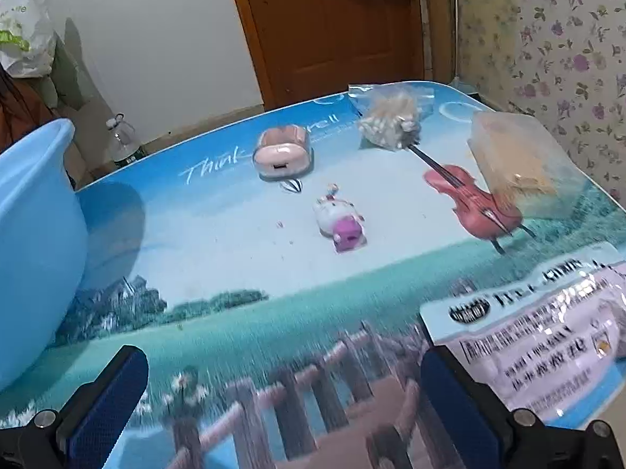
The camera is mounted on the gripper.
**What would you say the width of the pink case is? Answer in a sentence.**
The pink case is roughly 4.0 cm across.

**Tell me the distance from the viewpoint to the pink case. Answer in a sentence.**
Along the camera's viewing axis, the pink case is 22.0 cm out.

